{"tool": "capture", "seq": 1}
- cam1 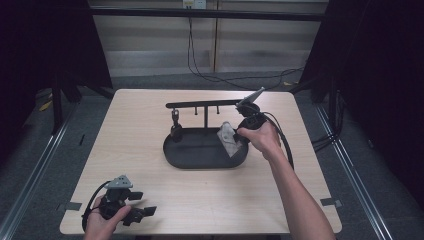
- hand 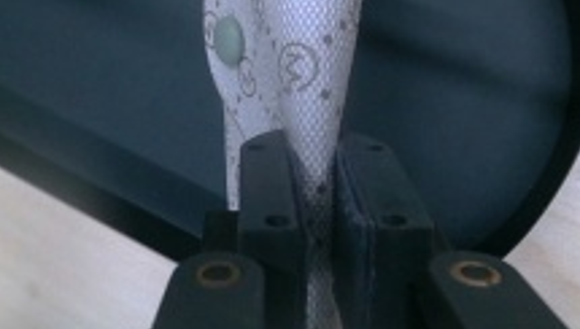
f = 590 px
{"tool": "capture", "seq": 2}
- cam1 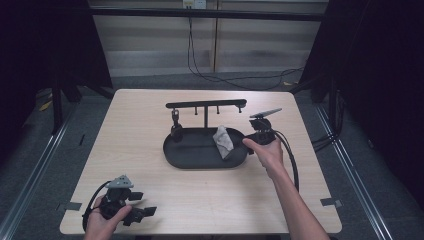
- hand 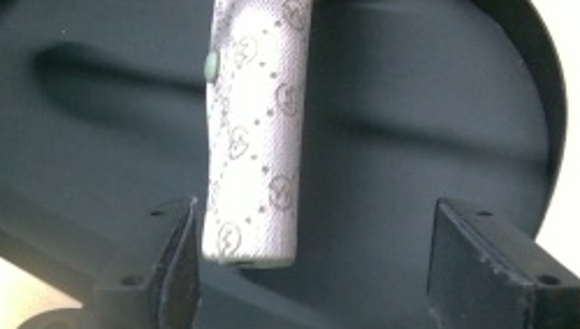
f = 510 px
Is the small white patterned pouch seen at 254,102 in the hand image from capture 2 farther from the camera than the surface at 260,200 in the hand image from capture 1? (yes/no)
yes
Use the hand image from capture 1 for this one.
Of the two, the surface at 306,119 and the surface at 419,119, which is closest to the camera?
the surface at 306,119
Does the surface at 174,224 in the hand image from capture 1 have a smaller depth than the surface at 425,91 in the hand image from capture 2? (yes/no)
no
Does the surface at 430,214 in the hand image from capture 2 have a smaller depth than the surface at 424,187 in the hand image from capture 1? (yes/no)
yes
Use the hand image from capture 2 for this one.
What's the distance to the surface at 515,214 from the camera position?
15.5 centimeters
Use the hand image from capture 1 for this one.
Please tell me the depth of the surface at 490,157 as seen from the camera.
19.3 centimeters
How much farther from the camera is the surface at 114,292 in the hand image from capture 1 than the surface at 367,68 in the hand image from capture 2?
4.2 centimeters
